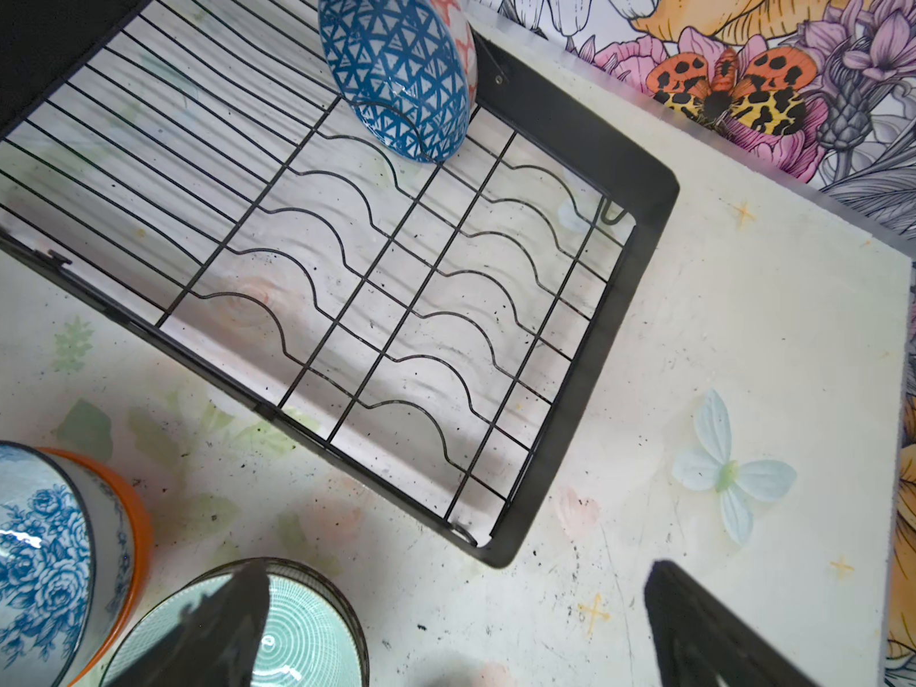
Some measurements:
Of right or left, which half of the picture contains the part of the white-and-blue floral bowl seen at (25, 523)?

left

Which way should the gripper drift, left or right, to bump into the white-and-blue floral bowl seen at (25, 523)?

left

